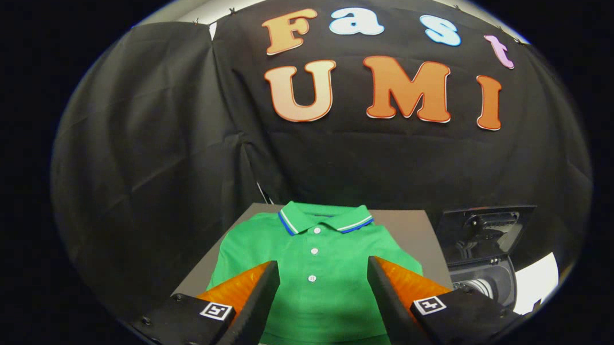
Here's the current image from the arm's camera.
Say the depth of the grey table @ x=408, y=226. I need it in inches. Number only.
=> 12.3
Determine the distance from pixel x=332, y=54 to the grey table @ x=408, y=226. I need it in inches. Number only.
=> 31.4
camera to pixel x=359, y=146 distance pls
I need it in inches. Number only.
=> 31.9
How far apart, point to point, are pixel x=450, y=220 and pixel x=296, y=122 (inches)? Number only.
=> 29.9
